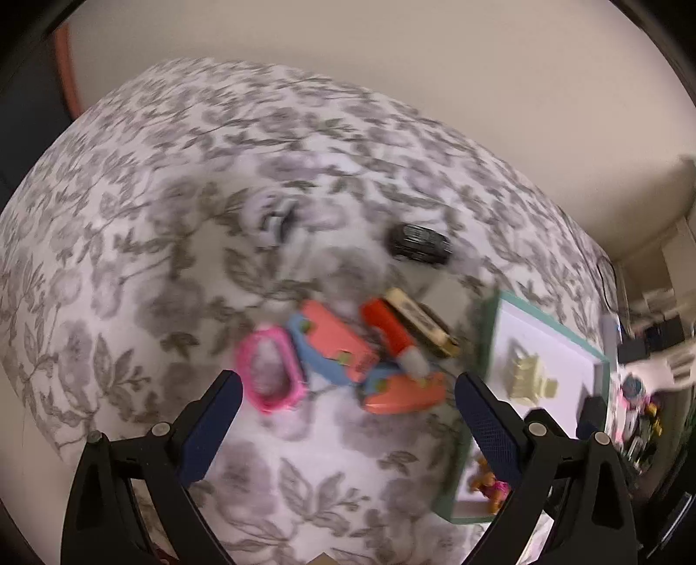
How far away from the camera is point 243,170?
253 millimetres

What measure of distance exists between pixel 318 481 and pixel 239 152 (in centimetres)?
35.0

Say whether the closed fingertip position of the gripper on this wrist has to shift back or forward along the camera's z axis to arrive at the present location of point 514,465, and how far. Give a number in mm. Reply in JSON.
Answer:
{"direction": "back", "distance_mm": 73}

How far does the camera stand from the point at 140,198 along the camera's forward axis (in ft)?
0.717

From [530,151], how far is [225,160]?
0.519 m

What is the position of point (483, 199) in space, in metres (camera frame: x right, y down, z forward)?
(0.195, -0.142, 0.328)

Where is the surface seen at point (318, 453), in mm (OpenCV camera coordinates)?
(-22, 122, 184)

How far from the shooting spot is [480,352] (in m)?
0.237

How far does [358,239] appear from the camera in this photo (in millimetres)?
257

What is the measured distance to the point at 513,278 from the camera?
0.290 meters

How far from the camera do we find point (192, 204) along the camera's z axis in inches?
9.09

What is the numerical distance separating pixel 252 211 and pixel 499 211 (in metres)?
0.328

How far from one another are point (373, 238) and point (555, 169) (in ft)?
1.491

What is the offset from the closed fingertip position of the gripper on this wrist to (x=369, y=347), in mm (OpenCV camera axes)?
(18, 3, 76)

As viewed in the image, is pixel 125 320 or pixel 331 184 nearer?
pixel 125 320

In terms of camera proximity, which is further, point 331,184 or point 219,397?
point 331,184

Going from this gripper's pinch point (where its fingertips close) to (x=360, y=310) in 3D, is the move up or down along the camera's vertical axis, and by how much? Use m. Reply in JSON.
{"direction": "up", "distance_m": 0.024}

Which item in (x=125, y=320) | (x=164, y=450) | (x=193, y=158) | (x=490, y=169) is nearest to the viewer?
(x=164, y=450)

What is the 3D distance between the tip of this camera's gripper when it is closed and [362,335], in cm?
9.5

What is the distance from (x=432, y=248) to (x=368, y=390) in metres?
0.145

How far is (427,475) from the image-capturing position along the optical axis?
0.193 meters

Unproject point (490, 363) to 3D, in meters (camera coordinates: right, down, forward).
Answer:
(0.127, 0.058, 0.209)

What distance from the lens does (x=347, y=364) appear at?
0.642 ft

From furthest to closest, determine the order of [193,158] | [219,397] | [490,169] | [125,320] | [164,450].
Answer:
[490,169], [193,158], [125,320], [219,397], [164,450]

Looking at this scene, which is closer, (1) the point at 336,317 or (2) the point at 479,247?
(1) the point at 336,317

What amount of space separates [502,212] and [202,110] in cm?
47.6

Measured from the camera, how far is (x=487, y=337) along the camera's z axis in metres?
0.230
